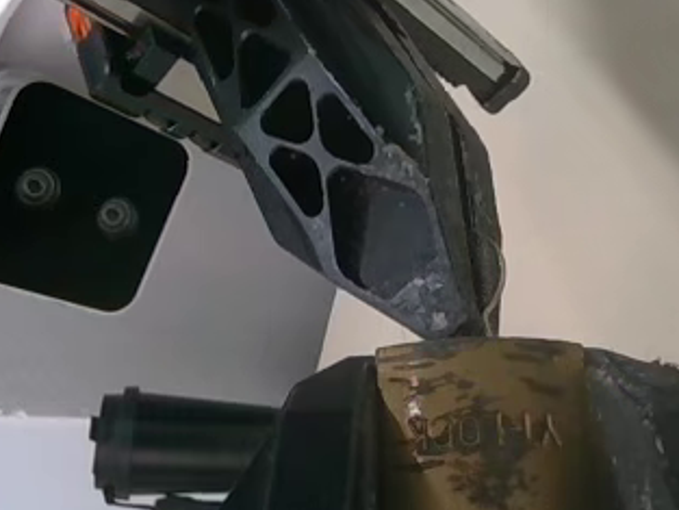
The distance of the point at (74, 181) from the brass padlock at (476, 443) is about 11 centimeters.
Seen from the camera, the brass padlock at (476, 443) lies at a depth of 9 centimeters.
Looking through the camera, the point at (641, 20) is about 29 centimeters away.
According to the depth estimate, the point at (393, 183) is 10 centimeters from the camera.
